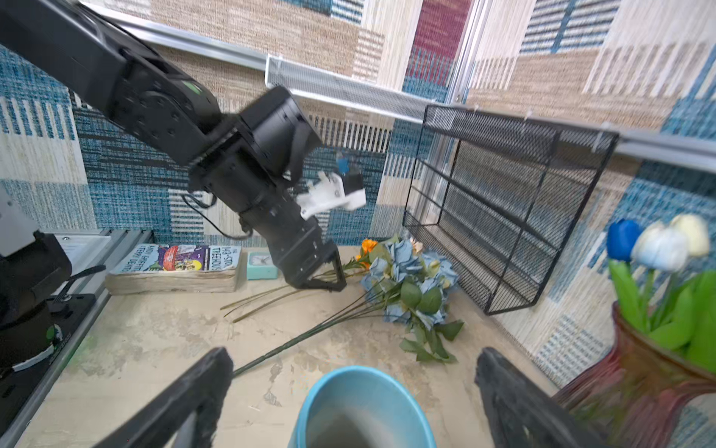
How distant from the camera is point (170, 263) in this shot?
48.0cm

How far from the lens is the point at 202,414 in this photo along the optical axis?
0.082 meters

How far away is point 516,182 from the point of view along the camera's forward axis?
544 mm

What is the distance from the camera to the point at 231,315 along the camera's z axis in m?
0.441

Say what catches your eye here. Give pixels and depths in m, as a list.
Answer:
- clock [261, 265]: 0.528 m
- book [178, 259]: 0.495 m

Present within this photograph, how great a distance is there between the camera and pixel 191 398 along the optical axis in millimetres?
74

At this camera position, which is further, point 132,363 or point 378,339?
point 378,339

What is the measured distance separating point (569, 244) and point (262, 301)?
574mm

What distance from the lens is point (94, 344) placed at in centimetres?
35.2

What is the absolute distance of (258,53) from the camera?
504 millimetres

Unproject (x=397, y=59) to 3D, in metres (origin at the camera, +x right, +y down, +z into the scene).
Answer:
(0.098, -0.382, 0.631)

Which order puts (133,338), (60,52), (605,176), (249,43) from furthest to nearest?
(249,43), (605,176), (133,338), (60,52)

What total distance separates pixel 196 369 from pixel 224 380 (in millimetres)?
17

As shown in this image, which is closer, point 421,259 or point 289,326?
point 289,326

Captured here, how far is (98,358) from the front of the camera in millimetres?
337

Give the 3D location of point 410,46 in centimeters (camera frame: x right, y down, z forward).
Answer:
(12.9, -41.1, 62.8)

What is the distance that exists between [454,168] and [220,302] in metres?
0.629

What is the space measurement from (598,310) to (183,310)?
2.276 feet
